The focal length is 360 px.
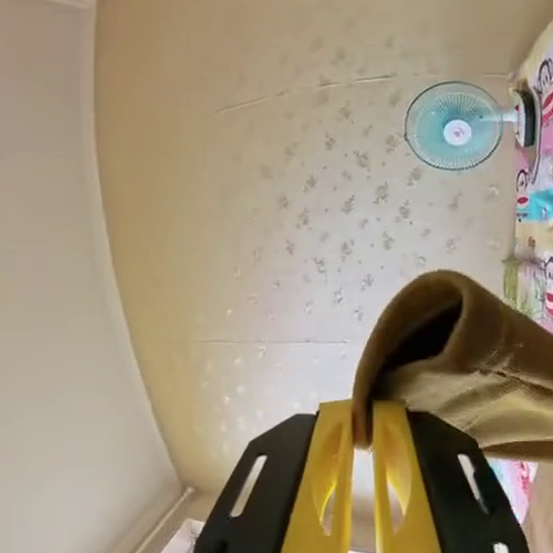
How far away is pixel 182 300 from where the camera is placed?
2.456m

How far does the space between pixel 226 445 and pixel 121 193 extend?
6.588ft

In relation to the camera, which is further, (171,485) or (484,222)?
(171,485)

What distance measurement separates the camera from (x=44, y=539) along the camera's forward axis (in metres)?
1.771

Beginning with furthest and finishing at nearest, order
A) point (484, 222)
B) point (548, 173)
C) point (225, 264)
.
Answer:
point (225, 264), point (484, 222), point (548, 173)

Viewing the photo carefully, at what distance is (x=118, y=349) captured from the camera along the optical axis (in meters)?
2.671

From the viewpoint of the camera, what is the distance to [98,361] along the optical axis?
2.509m

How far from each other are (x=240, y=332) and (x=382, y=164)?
129.4 cm

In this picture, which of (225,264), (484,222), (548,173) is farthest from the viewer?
(225,264)

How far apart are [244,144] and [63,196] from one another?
1.335m

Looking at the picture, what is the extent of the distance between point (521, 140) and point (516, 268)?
0.576 m

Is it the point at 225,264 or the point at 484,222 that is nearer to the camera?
the point at 484,222

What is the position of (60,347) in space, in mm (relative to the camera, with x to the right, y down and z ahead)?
(-1487, 356, 2285)

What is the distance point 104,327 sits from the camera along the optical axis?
260.2cm

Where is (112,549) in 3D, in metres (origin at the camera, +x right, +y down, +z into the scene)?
(-1.448, 1.954, 2.174)

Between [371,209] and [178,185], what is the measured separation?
3.932 ft

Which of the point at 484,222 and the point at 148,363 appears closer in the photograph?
the point at 484,222

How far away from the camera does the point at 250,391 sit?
93.25 inches

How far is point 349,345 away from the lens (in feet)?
6.660

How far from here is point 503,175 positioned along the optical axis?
5.115 ft

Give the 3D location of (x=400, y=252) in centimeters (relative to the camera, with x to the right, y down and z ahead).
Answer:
(62.7, -14.9, 183.1)

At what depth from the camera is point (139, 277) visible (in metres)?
2.596

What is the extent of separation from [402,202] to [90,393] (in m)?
2.364
